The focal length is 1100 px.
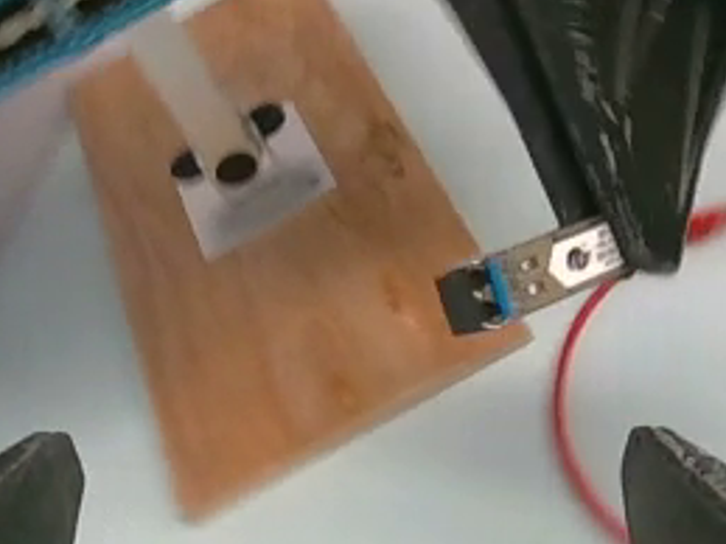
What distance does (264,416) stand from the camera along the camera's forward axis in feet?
2.08

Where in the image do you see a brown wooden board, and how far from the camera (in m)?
[281,242], 0.710 m

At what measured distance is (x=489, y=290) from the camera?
0.21 m

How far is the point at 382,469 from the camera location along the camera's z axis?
594 mm

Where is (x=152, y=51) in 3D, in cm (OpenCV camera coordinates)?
(-11.5, -12.0, 60.7)

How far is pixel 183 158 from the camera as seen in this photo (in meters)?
0.72

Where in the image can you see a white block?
[242, 169]

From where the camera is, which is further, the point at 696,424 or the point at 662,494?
the point at 696,424

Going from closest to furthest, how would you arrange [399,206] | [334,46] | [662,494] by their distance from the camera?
[662,494] < [399,206] < [334,46]

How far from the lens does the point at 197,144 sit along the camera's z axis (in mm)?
661

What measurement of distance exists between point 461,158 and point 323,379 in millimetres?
179

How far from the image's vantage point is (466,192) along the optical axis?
69.3 centimetres

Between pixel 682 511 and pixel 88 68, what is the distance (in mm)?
842

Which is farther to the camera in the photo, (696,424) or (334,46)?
(334,46)

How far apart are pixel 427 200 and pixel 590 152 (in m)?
0.47

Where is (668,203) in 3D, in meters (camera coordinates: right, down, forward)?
(0.064, -0.014, 0.230)

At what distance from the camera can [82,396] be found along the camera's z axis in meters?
0.70

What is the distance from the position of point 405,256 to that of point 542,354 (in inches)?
4.42

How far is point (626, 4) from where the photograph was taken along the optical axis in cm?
22.9
